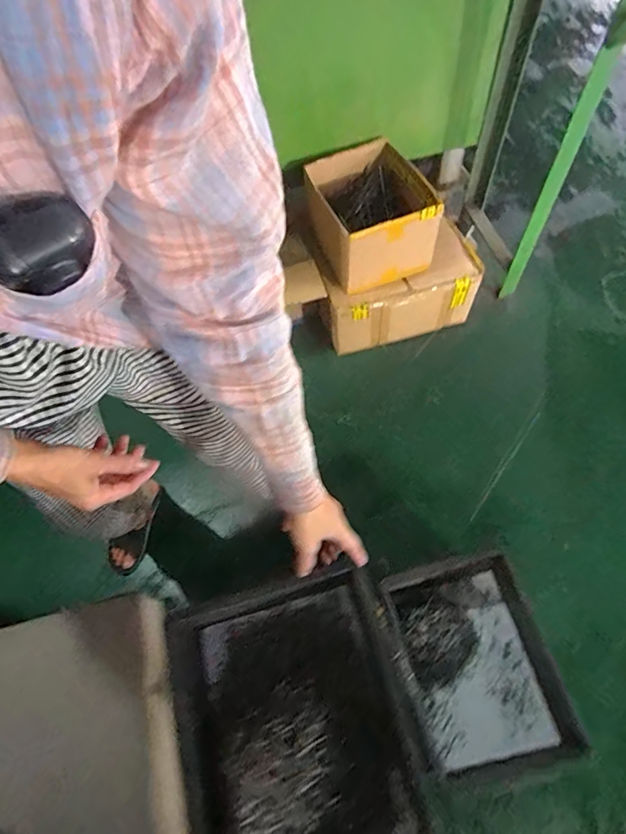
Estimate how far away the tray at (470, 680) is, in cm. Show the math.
Edge pixels: (440, 560), (515, 776)
Real span ≈ 43.5 cm
Apparent span = √((515 - 440)² + (776 - 560)²) = 229 px
Focal length ≈ 450 px
Depth = focal length × real span / apparent span = 450 × 43.5 / 229 = 85.5 cm
